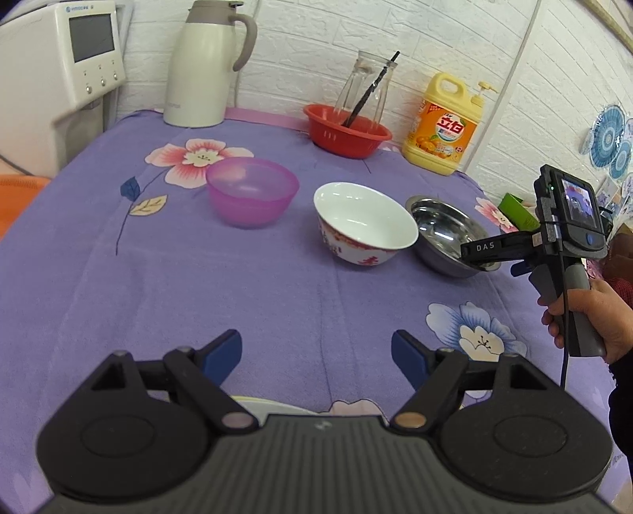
Input: Of the red basket at <345, 132> and the steel bowl at <443, 233>, which has the smaller depth?
Output: The steel bowl.
Input: Estimate how far from the lens pixel <469, 465> is. Give it in mm.
Output: 42 millimetres.
Input: Please tell me the depth of the white bowl at <366, 222> as seen from the camera. Give it in mm.
Output: 343 millimetres.
Input: Is the purple floral cloth at <198, 285> in front of the yellow bottle at <445, 127>, as seen from the camera?
Output: Yes.
Input: Please estimate how far the steel bowl at <443, 233> lies from the cream jug at <206, 63>. Give it in mm.
Output: 486 millimetres.
